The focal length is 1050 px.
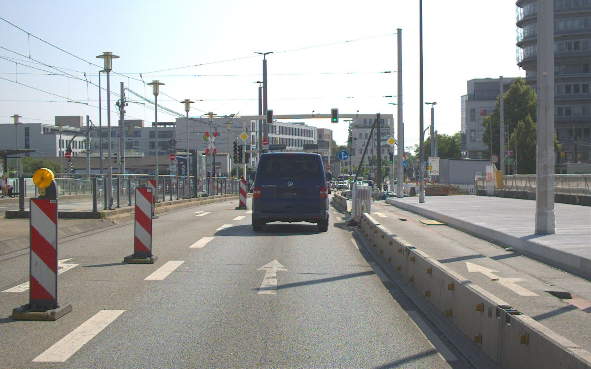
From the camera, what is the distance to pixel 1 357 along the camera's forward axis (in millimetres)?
8447

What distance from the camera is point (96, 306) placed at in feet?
37.6

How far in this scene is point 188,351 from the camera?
8.74 metres

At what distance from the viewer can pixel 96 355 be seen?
8.53 metres

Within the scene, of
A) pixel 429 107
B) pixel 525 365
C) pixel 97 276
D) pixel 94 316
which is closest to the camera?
pixel 525 365

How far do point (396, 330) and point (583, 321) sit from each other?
2.07 m

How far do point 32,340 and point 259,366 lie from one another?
7.72 feet

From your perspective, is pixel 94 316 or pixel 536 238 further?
pixel 536 238

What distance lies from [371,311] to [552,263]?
807cm

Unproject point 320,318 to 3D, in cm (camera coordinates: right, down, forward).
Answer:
(28, 140, 1081)

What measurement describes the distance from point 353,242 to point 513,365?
14899 mm

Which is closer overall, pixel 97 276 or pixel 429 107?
pixel 97 276

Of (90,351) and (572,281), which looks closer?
(90,351)

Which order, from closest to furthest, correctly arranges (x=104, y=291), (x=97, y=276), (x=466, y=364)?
(x=466, y=364)
(x=104, y=291)
(x=97, y=276)

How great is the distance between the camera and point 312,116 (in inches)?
3001

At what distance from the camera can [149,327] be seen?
10.1m

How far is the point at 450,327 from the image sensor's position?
391 inches

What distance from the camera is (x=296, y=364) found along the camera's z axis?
8.29 m

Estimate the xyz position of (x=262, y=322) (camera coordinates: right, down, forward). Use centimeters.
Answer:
(-31, 140, 1044)

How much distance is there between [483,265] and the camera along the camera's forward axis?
55.8 feet

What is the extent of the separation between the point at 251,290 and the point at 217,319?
250 cm

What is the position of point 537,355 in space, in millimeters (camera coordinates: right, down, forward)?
(1517, 1078, 6565)

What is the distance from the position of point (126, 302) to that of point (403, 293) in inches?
138
